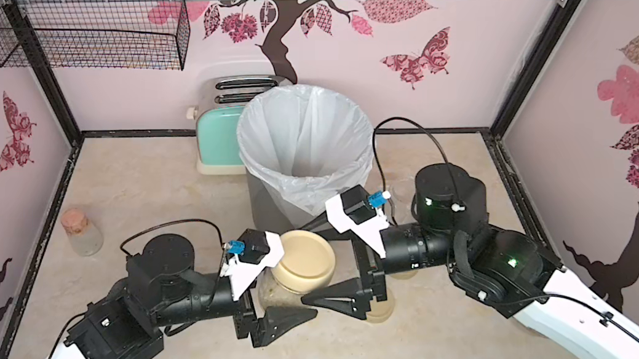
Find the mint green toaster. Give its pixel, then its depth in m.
(218, 121), 1.025 m
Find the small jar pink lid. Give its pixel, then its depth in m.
(83, 234), 0.938 m
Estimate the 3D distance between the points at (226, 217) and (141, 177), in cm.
25.7
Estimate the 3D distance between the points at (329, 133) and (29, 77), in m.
0.724
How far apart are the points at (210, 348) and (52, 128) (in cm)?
71.4
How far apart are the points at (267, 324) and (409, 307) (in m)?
0.501
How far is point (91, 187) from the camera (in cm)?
111.4
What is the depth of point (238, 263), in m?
0.512
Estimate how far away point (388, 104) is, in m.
1.149
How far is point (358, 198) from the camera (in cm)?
48.3
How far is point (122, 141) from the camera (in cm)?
122.9
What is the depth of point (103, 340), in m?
0.486
